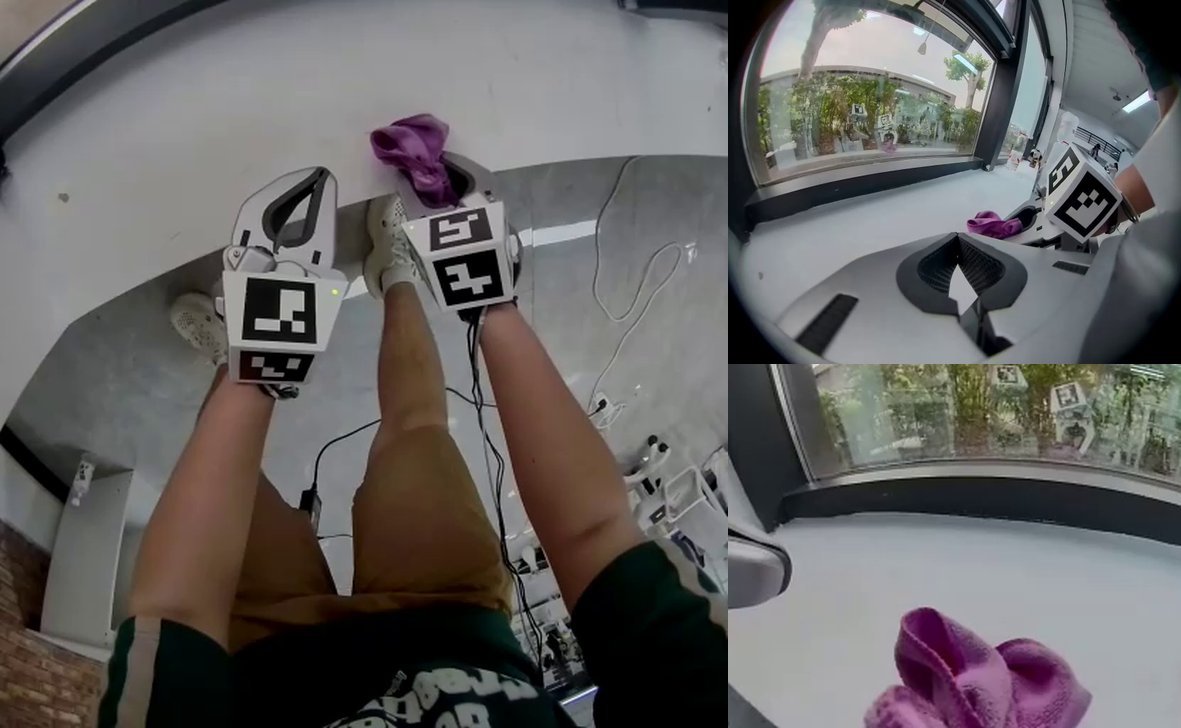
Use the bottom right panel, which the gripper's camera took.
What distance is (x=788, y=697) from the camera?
14.1 cm

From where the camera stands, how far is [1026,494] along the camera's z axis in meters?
0.27

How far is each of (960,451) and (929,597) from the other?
260 mm

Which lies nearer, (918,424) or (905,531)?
(905,531)

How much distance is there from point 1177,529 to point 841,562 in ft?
1.26

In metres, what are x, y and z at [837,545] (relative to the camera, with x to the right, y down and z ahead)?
(-0.160, -0.007, 0.321)

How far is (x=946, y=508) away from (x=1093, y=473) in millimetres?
193

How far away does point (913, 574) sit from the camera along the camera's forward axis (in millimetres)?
233

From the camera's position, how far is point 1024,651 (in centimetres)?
9.7

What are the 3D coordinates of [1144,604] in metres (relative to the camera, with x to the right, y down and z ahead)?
(0.156, 0.039, 0.155)

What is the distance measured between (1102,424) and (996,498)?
0.17 m

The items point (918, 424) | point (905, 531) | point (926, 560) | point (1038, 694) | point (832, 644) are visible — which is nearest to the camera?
point (1038, 694)

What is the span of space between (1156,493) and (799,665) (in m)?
0.39

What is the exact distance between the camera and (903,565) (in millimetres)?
250

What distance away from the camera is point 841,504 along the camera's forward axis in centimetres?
40.1

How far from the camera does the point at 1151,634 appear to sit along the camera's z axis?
0.13m

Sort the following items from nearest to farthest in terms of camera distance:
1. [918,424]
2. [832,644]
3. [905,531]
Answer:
[832,644]
[905,531]
[918,424]

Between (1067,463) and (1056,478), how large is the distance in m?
0.07

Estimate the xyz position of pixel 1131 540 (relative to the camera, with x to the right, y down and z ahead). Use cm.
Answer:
(19.6, -1.8, 22.9)

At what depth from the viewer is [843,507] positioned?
40.3 centimetres

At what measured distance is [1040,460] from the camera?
1.066ft

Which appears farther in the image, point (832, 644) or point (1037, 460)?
point (1037, 460)

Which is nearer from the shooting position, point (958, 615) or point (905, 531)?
point (958, 615)
